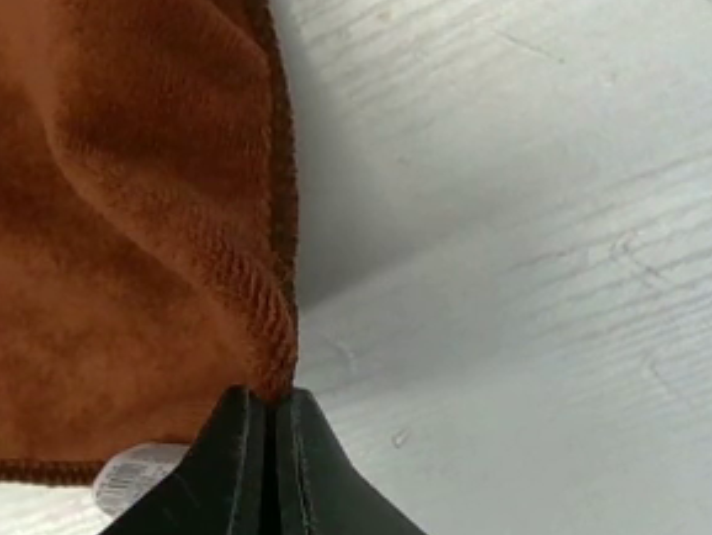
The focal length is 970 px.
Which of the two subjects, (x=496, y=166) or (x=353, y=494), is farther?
(x=496, y=166)

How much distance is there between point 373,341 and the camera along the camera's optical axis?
0.212 metres

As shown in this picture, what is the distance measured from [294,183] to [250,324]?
0.045 m

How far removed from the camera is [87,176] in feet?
0.603

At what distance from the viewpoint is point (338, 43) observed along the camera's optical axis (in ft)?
0.661

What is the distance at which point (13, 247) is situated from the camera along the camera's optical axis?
0.677ft

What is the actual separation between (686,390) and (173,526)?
0.466ft

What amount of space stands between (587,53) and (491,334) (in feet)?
0.196

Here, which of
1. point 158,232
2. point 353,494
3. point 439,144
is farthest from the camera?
point 439,144

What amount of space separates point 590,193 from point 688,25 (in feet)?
0.119

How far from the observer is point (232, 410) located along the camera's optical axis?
0.430 ft

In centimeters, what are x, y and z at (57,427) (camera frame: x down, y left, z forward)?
(3.7, 7.0, 22.1)

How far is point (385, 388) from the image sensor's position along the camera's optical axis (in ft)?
0.699

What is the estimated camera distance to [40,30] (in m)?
0.187

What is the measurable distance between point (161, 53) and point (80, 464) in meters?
0.098

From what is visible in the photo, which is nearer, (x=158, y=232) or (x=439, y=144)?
(x=158, y=232)

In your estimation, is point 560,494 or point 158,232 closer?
point 158,232

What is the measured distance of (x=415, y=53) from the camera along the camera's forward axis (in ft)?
0.655

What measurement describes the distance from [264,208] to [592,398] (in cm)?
7.9

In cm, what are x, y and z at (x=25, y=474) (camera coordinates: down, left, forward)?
(4.9, 7.9, 22.5)

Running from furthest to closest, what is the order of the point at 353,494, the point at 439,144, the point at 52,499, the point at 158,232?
the point at 52,499
the point at 439,144
the point at 158,232
the point at 353,494

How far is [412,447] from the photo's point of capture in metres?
0.215

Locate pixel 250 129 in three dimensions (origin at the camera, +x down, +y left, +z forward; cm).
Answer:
(-2.8, 2.1, 19.5)
